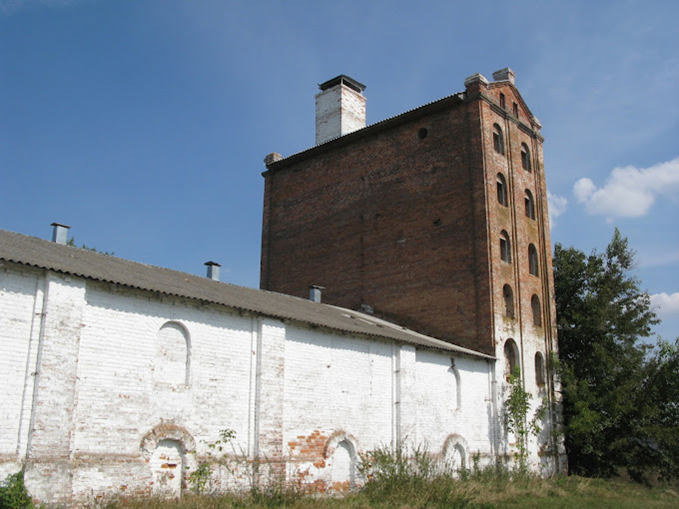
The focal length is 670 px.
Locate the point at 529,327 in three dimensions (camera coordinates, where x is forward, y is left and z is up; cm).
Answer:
(2314, -654, -253)

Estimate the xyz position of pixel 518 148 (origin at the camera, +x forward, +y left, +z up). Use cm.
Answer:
(2509, -670, 398)

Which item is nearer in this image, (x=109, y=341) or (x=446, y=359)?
(x=109, y=341)

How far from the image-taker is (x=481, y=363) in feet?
68.2

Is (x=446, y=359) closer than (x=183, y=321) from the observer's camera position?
No

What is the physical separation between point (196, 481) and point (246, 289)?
6.27 meters

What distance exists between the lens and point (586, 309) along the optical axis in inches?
1001

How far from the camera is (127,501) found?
11.3 metres

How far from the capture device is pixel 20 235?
13.7 m

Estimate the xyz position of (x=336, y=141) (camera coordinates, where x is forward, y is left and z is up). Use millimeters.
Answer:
(26438, 115, 4462)

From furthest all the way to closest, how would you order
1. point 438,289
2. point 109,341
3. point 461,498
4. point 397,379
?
point 438,289 > point 397,379 > point 461,498 > point 109,341

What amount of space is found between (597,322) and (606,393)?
275 centimetres

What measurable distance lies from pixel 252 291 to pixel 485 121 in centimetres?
1054

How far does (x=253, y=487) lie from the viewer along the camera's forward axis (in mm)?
13492

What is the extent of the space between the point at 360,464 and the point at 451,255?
8.76m

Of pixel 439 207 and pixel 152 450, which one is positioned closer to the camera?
pixel 152 450

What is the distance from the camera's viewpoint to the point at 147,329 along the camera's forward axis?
12.6 meters

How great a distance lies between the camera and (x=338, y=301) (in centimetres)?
2500

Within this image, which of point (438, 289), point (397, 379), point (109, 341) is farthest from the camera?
point (438, 289)

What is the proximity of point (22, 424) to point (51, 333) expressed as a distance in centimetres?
149

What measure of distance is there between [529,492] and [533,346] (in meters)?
6.49

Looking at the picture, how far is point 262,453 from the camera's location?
45.6 ft

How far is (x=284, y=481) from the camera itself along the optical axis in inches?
558
